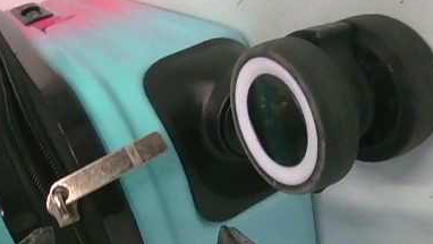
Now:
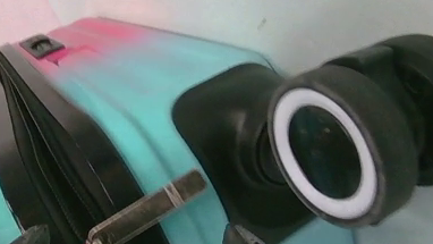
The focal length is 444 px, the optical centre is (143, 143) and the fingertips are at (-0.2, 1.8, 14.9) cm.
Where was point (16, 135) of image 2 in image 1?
out of view
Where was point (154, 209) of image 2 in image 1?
[114, 167]
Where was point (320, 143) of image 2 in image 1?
[275, 112]
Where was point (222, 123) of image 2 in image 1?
[191, 92]
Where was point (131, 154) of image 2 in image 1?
[99, 115]
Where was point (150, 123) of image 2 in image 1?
[121, 88]
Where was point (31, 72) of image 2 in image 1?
[17, 36]
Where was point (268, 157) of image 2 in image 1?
[230, 126]
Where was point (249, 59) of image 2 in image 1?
[225, 34]
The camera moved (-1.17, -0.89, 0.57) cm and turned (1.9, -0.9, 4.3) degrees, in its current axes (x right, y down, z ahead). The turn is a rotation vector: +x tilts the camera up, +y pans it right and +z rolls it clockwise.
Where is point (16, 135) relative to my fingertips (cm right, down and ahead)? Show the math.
Same point in image 1: out of view, so can't triangulate
Depth ≈ 22.0 cm
Right of the camera = (x - centre x) · depth / focal length = (16 - 143) · 22.0 / 444 = -6.3 cm
Down from the camera = (y - centre y) · depth / focal length = (135 - 143) · 22.0 / 444 = -0.4 cm
From the fingertips = (right, down, depth) - fingertips = (-6.3, -0.4, 22.0) - (-0.2, 1.8, 14.9) = (-6.1, -2.2, 7.1) cm
Is that point where the fingertips would close? no
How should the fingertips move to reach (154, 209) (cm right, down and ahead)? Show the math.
Same point in image 1: (114, 167)
Lens distortion: small
With the camera's turn undone = (114, 167) rotated by (-1.9, 0.9, -4.3) degrees = (123, 184)
Parallax in x = 123 - 154 = -31 px
Pixels from centre = 123 - 143 = -20 px
Depth = (focal length · move right - pixels from centre · move ahead) / parallax = (444 · (-1.17) - (-20) · 0.57) / (-31) = (-519.48 - (-11.4)) / (-31) = -508.08 / (-31) = 16.4 cm
Right of the camera = (x - centre x) · depth / focal length = (154 - 143) · 16.4 / 444 = 0.4 cm
Down from the camera = (y - centre y) · depth / focal length = (209 - 143) · 16.4 / 444 = 2.4 cm
From the fingertips = (right, down, depth) - fingertips = (0.4, 2.4, 16.4) - (-0.2, 1.8, 14.9) = (0.6, 0.6, 1.5) cm
Is that point where the fingertips would close? maybe
